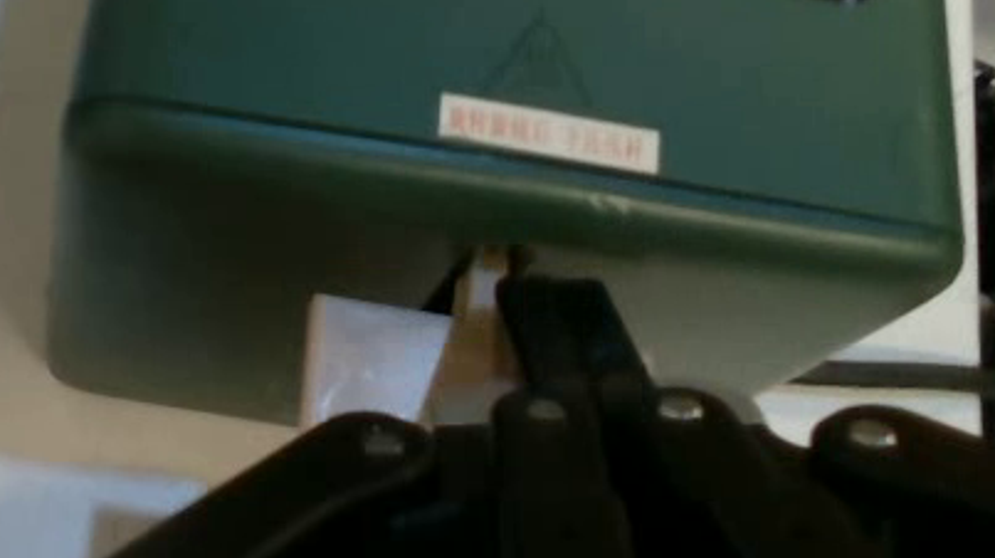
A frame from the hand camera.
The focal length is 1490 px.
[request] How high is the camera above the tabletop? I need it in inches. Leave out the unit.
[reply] 13.2
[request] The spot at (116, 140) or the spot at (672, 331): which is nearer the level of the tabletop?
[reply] spot at (672, 331)
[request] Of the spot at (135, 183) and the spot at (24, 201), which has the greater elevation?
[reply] spot at (135, 183)
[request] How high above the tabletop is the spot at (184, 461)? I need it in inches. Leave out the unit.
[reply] 0.0
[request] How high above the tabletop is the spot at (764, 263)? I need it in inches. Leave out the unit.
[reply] 5.9
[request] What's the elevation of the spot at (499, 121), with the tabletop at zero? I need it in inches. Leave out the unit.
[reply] 6.2
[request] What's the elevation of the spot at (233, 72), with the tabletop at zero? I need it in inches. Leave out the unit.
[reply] 6.2
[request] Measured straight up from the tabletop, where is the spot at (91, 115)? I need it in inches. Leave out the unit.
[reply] 5.9
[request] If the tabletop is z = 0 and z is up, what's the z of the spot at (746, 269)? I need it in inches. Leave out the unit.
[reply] 5.9
